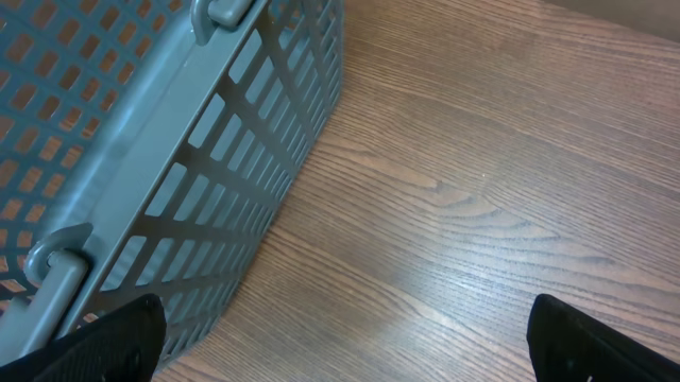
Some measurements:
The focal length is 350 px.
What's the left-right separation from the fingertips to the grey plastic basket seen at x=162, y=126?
About 6.6 centimeters left, I think.
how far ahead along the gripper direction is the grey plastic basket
The grey plastic basket is 5.5 centimeters ahead.
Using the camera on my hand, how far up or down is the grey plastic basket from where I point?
Target offset 3.8 centimeters up.
